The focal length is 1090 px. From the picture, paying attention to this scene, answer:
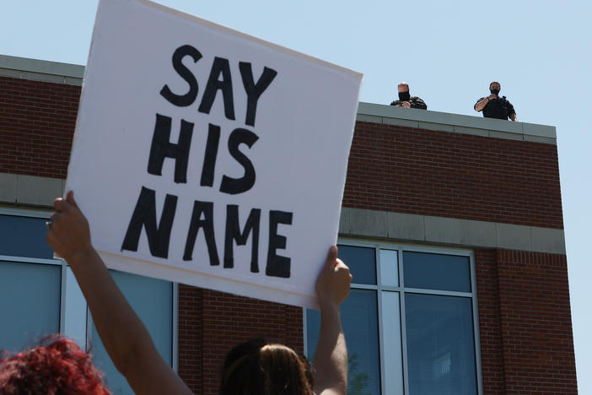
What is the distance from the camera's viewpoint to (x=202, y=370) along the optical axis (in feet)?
43.4

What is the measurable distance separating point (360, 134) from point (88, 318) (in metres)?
4.64

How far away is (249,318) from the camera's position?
13.7 m

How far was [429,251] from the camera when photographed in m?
15.1

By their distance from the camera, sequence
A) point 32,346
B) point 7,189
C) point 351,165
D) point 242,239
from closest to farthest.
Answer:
point 32,346, point 242,239, point 7,189, point 351,165

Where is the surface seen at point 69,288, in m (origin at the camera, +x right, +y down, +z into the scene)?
(-2.65, 1.06, 12.73)

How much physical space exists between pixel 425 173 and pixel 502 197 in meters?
1.28

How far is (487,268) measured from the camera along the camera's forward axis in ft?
50.5

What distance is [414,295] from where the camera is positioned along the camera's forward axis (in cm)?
1480

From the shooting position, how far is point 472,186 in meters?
15.6

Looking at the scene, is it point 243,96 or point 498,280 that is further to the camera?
point 498,280

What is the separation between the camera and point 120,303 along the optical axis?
9.28ft

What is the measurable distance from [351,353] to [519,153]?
4149 mm

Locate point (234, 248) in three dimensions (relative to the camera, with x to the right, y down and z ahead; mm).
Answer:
(-206, 169, 3604)

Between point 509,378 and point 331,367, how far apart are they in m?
12.1

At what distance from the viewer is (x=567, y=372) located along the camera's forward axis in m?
15.5

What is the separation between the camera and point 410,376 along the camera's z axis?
47.7 feet

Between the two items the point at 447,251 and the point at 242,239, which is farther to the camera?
the point at 447,251

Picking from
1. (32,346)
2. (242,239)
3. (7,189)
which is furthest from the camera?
(7,189)

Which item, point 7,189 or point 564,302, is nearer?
point 7,189

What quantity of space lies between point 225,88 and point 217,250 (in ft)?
1.86

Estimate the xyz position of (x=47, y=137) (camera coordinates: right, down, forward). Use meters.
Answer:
(-3.00, -0.72, 13.09)

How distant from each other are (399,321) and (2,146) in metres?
5.65
